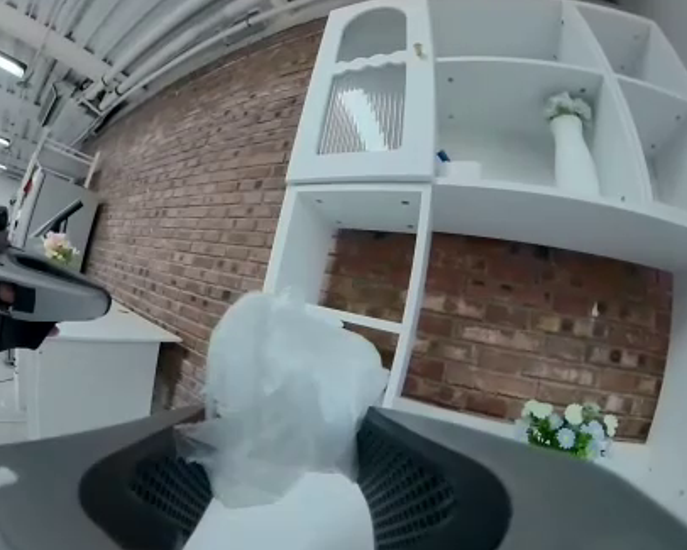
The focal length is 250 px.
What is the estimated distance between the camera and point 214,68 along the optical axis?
131.5 cm

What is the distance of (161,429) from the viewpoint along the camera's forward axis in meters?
0.051

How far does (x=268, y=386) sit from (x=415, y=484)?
0.051 metres

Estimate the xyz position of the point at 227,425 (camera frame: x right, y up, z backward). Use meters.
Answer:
(-0.033, -0.045, -0.064)

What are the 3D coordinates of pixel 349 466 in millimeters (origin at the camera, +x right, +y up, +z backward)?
(5, -72, -84)

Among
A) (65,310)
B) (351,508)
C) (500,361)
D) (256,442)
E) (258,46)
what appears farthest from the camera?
(258,46)

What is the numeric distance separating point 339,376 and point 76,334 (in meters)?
0.947

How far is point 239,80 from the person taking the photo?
1.173 metres

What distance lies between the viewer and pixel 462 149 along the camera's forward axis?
25.94 inches

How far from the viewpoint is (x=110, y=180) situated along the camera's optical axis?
1.579m

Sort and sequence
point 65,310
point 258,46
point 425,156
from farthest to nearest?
point 258,46 > point 425,156 > point 65,310

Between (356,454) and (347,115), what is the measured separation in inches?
23.38

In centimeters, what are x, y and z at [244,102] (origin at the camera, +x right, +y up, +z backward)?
(-47.5, 89.7, -110.8)

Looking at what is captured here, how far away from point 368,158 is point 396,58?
279 millimetres

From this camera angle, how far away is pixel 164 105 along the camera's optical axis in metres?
1.459

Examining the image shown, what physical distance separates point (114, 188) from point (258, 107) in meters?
1.504

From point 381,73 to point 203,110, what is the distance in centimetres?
127.2

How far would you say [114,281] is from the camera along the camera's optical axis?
1.251m

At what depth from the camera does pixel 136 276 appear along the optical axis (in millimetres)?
1161

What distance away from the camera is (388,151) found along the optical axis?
45.7 centimetres

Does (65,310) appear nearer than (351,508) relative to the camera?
Yes

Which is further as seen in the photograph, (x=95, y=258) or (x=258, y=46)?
(x=95, y=258)

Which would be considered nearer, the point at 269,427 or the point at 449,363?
the point at 269,427
